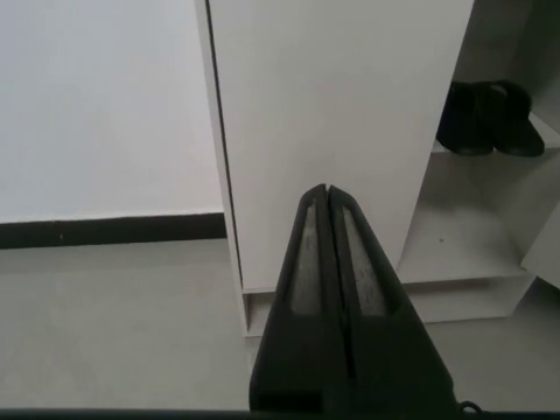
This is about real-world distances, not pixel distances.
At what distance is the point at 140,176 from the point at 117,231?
0.16 metres

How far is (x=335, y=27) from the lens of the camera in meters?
0.35

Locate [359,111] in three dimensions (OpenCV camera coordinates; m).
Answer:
(0.086, -0.106, 0.410)

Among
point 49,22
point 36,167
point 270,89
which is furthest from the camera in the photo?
point 36,167

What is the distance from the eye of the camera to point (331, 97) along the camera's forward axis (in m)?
0.40

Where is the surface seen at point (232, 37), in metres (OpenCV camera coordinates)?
(-0.042, -0.155, 0.347)

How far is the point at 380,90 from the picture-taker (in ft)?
1.30

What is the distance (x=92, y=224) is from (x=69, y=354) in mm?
270

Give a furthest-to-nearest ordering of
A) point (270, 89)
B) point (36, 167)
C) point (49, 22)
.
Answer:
1. point (36, 167)
2. point (49, 22)
3. point (270, 89)

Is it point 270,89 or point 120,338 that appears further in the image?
point 120,338

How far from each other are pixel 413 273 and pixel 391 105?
33.8 centimetres

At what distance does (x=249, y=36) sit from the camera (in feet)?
1.14

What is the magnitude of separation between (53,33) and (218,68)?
1.322ft

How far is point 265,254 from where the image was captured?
1.773 ft

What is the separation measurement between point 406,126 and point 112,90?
50.1 cm

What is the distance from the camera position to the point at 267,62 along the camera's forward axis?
36.4 cm

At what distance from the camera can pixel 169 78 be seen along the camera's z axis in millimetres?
655

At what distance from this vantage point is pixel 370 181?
47.5 cm

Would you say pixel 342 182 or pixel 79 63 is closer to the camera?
pixel 342 182

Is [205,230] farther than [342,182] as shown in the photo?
Yes

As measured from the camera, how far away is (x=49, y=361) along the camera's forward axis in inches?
27.26

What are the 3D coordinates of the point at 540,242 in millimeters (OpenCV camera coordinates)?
(418, 51, 590)

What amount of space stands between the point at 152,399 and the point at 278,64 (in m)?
0.57
